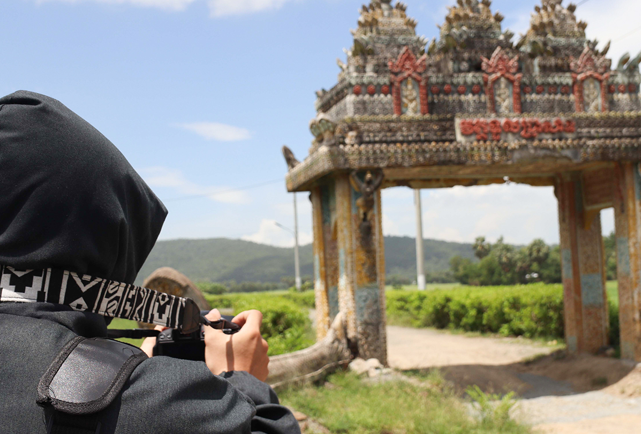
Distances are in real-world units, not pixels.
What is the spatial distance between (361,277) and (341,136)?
2.18m

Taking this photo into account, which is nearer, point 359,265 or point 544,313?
point 359,265

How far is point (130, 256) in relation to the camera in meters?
1.33

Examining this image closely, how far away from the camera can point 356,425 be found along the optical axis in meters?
5.98

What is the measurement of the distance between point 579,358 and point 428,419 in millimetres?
5702

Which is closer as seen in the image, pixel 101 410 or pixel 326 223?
pixel 101 410

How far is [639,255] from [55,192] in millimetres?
10153

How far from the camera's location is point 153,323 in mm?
1409

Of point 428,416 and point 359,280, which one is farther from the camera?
point 359,280

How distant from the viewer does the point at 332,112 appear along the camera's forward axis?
385 inches

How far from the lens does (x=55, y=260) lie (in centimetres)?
114

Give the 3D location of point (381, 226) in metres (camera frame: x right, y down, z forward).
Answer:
(0.95, 0.15, 9.06)

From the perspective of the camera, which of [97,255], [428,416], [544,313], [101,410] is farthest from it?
[544,313]

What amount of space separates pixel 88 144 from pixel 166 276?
3.74 m

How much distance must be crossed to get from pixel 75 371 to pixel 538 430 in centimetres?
676

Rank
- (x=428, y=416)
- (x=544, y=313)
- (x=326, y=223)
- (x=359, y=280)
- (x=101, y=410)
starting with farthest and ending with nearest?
1. (x=544, y=313)
2. (x=326, y=223)
3. (x=359, y=280)
4. (x=428, y=416)
5. (x=101, y=410)

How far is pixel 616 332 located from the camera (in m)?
11.1

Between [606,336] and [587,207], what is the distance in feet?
7.98

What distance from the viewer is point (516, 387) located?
939 cm

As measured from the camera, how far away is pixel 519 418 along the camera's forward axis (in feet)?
23.0

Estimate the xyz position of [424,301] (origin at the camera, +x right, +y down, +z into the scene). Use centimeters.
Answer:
(358, 293, 2009)

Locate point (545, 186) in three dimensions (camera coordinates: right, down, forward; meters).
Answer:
(4.42, -0.61, 11.51)

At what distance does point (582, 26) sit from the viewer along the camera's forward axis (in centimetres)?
1020
